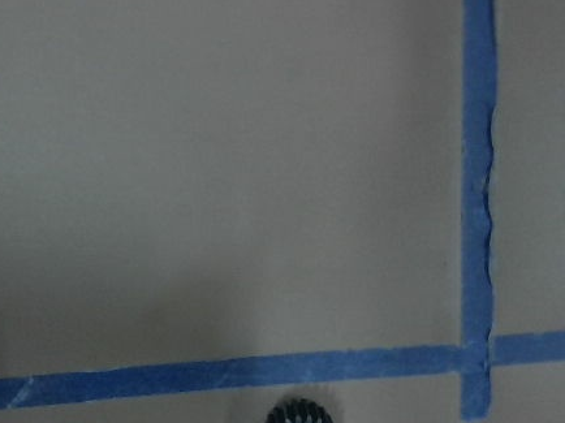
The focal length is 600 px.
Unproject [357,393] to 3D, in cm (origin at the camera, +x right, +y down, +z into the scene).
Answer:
(2.3, 5.7, 18.8)

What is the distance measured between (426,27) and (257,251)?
7.8cm

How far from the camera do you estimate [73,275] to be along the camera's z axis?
0.566ft

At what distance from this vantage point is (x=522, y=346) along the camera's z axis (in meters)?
0.191

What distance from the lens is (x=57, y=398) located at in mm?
178

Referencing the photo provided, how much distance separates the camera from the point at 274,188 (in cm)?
17.5

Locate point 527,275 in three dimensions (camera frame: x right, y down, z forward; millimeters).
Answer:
(74, 19, 187)

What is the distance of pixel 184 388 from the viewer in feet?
0.596

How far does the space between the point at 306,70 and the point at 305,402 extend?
0.099m

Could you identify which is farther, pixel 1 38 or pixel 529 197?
pixel 529 197

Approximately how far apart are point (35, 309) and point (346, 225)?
9.5 cm

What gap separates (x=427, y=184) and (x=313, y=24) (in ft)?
0.184

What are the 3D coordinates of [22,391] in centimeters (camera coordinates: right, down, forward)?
(-7.9, 5.5, 17.6)

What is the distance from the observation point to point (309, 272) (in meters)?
0.180

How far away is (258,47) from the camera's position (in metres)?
0.168

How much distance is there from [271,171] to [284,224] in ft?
0.053

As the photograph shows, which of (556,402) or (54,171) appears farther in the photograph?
(556,402)

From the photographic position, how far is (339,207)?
178 mm

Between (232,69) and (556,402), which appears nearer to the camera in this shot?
(232,69)

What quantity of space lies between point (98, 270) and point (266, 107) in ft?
0.222

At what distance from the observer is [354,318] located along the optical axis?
0.184 meters
